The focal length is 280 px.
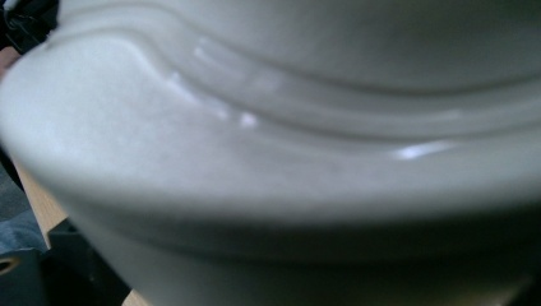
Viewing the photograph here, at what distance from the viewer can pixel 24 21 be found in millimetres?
283
